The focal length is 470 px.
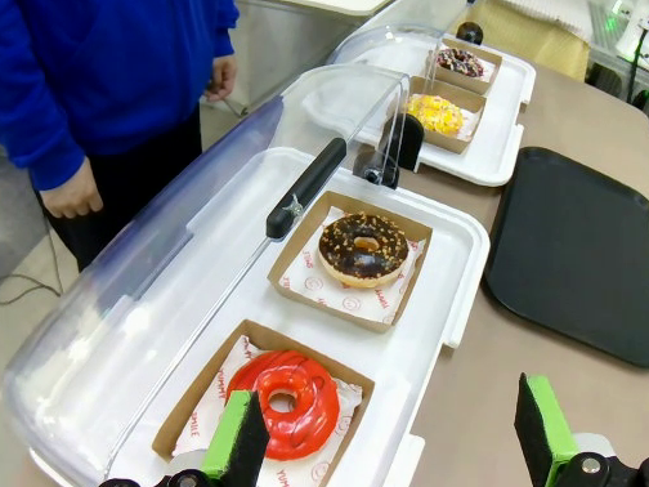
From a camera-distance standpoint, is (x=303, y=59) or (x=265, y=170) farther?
(x=303, y=59)

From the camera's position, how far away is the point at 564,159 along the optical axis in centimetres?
67.2

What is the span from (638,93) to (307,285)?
1.848 meters

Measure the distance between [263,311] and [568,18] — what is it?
167.6 centimetres

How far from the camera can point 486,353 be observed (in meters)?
0.440

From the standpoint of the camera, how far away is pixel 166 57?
61.4cm

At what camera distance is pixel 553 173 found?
2.140ft

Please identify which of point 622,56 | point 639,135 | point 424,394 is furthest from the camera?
point 622,56

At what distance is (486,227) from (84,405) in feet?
1.612

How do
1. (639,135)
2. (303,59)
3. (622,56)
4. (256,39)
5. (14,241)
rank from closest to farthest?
(639,135) < (622,56) < (14,241) < (256,39) < (303,59)

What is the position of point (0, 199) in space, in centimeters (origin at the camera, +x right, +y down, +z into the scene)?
(-144.0, -20.3, 171.8)

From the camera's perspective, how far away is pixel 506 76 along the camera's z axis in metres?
0.835

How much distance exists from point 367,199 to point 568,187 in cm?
32.9

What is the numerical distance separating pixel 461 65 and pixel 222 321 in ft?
2.103

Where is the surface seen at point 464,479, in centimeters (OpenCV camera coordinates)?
(11.8, 20.4, 35.3)

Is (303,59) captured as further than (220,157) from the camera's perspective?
Yes

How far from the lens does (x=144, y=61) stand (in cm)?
58.7

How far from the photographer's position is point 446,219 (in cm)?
53.3

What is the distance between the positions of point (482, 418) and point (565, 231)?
310mm

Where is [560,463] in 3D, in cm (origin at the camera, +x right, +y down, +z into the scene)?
(5.4, 5.1, 9.0)

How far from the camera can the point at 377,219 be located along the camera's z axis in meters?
0.501

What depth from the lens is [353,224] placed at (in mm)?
495

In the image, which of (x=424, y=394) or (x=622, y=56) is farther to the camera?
(x=622, y=56)
